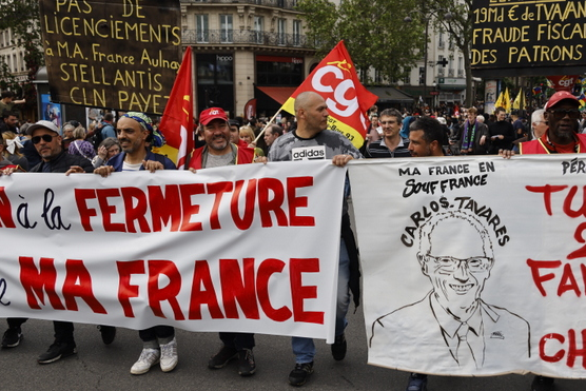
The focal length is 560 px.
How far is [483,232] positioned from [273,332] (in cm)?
150

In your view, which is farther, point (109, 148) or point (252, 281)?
point (109, 148)

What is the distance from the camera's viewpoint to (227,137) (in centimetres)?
428

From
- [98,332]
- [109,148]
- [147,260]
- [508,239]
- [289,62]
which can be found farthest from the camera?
[289,62]

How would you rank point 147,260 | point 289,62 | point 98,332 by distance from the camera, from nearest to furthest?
point 147,260, point 98,332, point 289,62

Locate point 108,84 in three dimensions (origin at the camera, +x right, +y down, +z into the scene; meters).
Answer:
(-1.70, -1.02, 5.28)

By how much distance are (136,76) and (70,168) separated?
129 centimetres

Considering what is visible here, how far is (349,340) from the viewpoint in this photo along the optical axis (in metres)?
4.50

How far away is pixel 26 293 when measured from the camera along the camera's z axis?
4332mm

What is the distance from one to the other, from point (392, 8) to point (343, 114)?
30.9 meters

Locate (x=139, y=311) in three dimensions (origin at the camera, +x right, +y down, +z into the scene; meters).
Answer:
(-1.07, 0.81, 4.01)

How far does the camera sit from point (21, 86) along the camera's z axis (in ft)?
121

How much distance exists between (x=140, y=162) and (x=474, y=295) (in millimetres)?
2535

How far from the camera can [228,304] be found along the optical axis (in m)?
3.83

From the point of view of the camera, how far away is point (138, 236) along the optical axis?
13.3 ft

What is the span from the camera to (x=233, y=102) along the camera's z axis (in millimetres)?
39993

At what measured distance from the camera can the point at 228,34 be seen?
129ft

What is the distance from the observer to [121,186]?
13.3 feet

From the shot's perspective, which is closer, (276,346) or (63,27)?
(276,346)

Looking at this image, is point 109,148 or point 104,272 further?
point 109,148

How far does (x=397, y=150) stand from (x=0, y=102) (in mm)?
10273

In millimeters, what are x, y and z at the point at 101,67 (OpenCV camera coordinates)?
(-1755, -1175, 5262)

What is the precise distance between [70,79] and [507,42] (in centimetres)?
441
